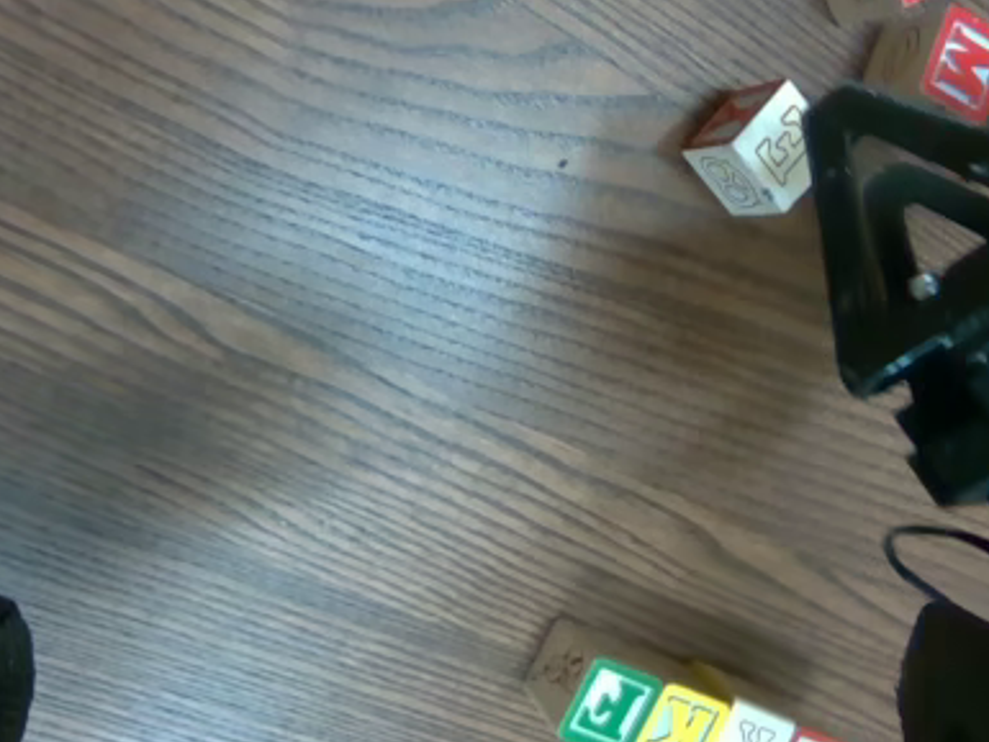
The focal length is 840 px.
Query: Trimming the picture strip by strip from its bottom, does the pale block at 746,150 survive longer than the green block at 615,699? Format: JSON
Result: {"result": "yes"}
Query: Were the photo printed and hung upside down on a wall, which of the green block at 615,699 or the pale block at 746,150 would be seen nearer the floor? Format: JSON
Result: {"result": "the pale block"}
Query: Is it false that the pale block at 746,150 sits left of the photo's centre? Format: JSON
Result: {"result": "yes"}
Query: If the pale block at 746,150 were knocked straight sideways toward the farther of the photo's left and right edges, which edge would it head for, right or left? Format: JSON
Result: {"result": "left"}
